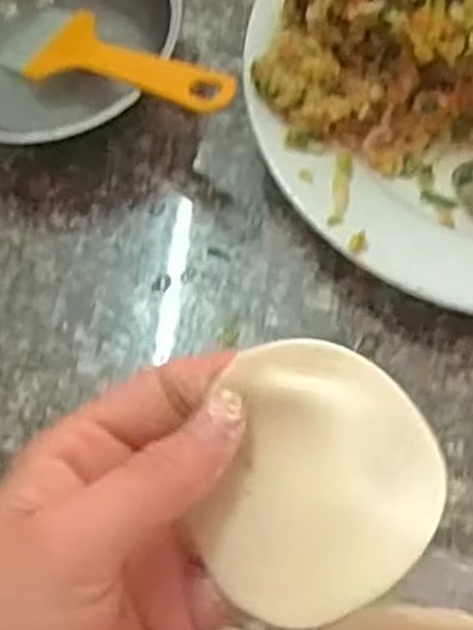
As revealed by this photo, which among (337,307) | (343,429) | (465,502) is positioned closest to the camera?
(343,429)

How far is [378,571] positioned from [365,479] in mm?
22

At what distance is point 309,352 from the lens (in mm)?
244

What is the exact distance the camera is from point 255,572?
0.238 meters

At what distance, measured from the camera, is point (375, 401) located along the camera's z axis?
239 millimetres

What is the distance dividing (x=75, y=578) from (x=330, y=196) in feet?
0.696

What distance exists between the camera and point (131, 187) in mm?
426

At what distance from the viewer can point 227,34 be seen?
0.458m

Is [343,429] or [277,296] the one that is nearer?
[343,429]

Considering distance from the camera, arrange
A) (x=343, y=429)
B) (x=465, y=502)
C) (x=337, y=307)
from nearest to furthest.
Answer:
(x=343, y=429) → (x=465, y=502) → (x=337, y=307)

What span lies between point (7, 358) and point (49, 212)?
7.0 centimetres

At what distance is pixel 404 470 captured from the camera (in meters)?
0.232

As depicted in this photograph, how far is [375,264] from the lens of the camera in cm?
36.6

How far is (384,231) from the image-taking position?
0.376 meters

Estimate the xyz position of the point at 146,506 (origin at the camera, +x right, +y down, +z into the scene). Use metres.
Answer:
(-0.022, 0.046, 0.232)

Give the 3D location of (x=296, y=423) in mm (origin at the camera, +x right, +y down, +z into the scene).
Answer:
(15, 28, 240)

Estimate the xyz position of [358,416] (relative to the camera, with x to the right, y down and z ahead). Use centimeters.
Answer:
(3.0, 2.5, 23.5)

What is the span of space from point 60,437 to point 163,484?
3.6 cm

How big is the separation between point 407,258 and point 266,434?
0.144 m

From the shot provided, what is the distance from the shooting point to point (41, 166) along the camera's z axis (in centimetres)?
43.7

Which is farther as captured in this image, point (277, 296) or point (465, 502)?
point (277, 296)

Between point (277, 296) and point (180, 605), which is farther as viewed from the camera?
point (277, 296)

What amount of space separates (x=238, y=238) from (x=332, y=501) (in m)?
0.196
